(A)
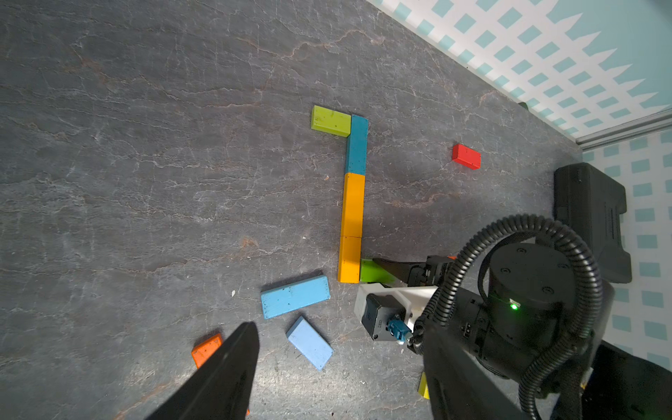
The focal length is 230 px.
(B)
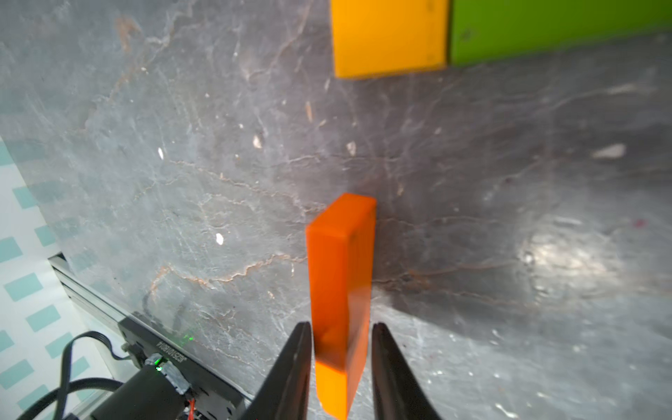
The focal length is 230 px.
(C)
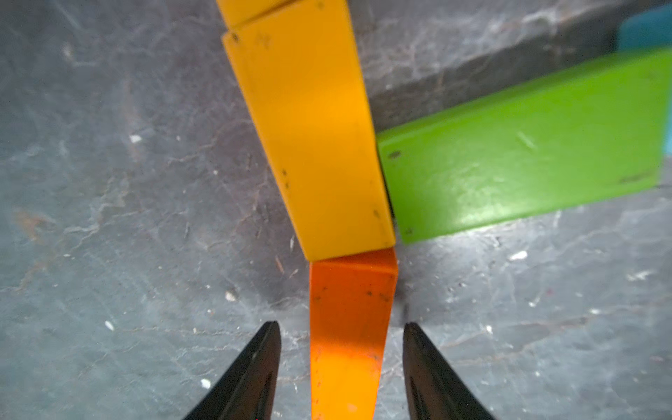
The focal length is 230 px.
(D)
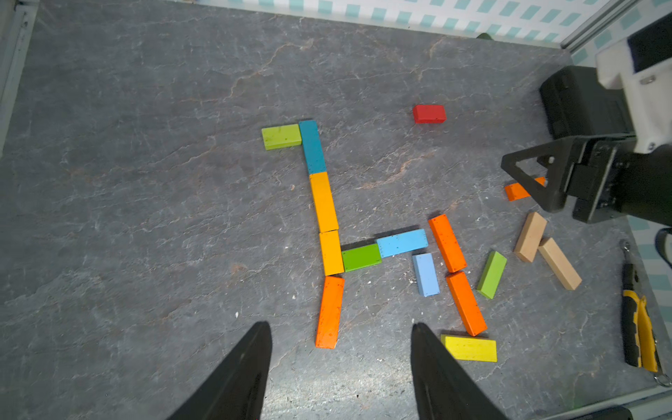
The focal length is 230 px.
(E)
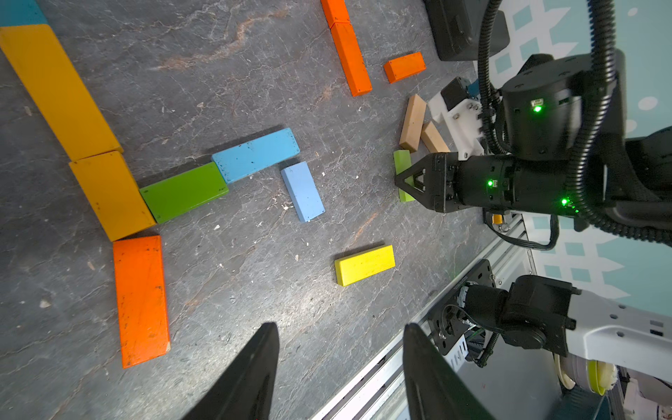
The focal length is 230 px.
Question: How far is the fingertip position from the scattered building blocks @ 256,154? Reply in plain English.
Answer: It measures 0.193 m.

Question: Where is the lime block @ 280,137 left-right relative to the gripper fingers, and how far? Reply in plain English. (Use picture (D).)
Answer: Should be 0.094 m left.

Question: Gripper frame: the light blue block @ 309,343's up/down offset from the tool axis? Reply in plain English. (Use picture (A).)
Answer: It's 0.194 m down.

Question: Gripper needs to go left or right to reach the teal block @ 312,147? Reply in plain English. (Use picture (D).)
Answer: Left for the teal block @ 312,147.

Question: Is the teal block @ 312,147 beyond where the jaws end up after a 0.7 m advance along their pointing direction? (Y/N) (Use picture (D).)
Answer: N

